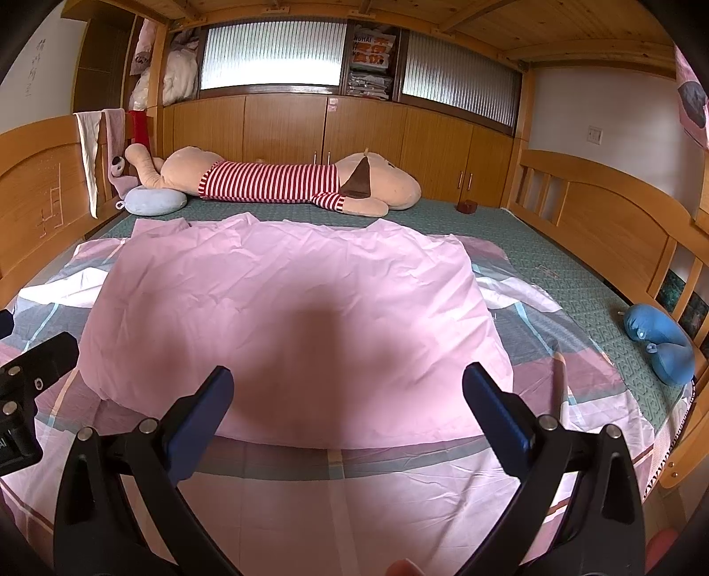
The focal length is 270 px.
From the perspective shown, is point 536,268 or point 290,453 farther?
point 536,268

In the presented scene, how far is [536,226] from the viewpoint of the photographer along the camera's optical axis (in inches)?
45.17

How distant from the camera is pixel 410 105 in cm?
110.4

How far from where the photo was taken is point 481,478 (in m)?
0.22

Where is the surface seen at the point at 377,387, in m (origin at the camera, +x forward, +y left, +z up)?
(0.224, -0.023, -0.084)

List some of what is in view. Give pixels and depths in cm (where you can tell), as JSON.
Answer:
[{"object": "green mat", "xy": [554, 253], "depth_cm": 91.7}, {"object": "blue plush toy", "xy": [660, 341]}]

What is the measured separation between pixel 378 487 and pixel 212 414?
0.22m

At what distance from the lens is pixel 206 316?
0.25 m

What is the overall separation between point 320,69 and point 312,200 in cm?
74.5

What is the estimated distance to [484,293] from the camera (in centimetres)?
54.2

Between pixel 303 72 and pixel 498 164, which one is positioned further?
pixel 498 164

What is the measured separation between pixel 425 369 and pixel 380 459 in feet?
0.37

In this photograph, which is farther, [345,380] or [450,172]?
[450,172]

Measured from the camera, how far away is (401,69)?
3.316 ft

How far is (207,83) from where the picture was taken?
0.93 meters

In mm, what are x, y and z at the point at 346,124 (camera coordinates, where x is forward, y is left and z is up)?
(1110, 20, 771)

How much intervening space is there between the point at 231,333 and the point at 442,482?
26.6 centimetres

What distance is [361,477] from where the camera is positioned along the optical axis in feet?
0.76
